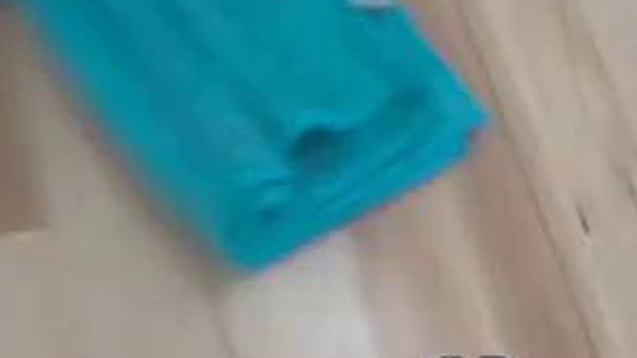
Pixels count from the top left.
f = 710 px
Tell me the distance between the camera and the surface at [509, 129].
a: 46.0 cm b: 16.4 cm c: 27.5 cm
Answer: c
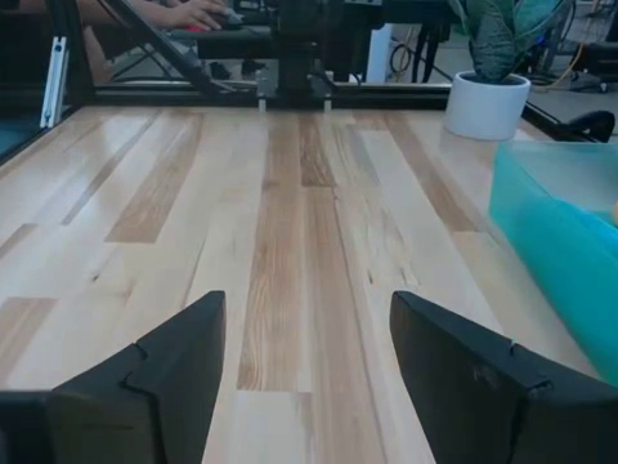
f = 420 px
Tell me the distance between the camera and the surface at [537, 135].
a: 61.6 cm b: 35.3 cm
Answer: a
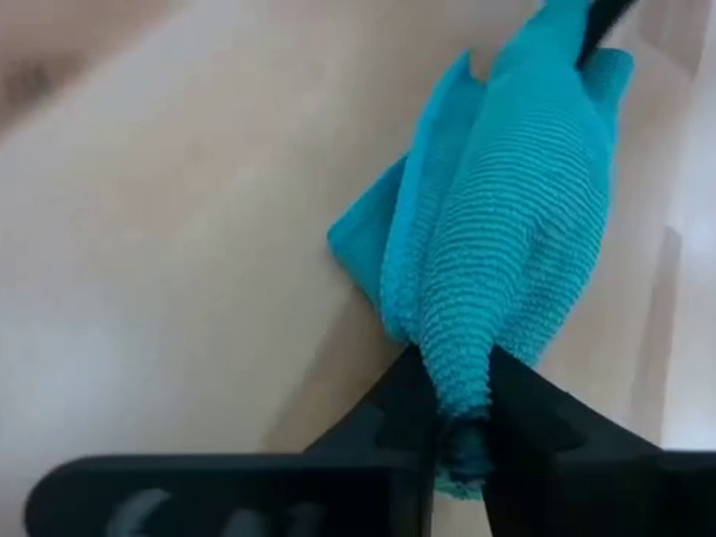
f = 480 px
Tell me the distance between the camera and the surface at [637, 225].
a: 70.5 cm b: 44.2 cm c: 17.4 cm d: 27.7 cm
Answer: c
